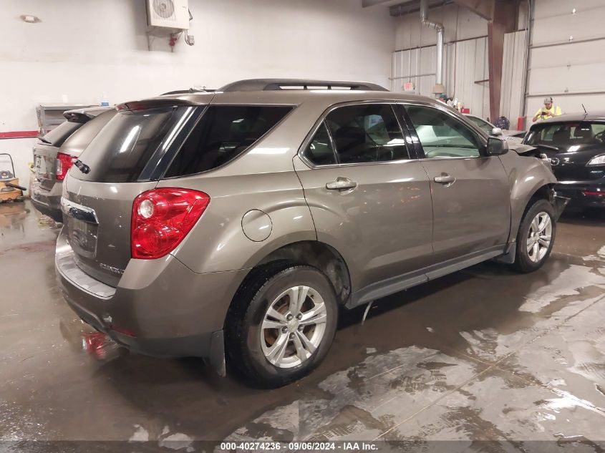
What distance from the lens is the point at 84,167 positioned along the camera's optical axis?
253cm

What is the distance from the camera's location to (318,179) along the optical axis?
249 centimetres

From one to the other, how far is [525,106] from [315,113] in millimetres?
11467

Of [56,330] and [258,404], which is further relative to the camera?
[56,330]

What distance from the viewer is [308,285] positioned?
2.45m

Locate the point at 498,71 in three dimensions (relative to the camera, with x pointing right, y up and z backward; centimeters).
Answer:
(531, 420, -1234)

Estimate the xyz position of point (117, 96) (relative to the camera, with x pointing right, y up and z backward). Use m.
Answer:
(-4.08, 2.87, -10.03)

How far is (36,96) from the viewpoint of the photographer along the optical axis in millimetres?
9172

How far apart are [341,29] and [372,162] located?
1203 cm

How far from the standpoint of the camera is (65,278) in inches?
97.0

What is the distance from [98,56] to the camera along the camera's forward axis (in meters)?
9.65

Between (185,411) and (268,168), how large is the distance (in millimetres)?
1313

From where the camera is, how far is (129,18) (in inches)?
389

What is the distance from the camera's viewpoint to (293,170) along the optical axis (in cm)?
242

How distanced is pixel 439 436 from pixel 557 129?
18.1 ft

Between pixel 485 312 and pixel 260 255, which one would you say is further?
pixel 485 312

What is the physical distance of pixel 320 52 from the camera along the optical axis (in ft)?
43.0

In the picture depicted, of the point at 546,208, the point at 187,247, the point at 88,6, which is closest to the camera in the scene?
the point at 187,247

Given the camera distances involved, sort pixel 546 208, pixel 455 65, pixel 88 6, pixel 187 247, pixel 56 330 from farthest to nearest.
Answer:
1. pixel 455 65
2. pixel 88 6
3. pixel 546 208
4. pixel 56 330
5. pixel 187 247

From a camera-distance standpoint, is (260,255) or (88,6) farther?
(88,6)

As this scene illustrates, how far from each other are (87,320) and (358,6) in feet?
45.1

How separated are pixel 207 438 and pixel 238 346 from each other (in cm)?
43

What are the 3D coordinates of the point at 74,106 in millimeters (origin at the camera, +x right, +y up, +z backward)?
(-4474, 2356, -8938)
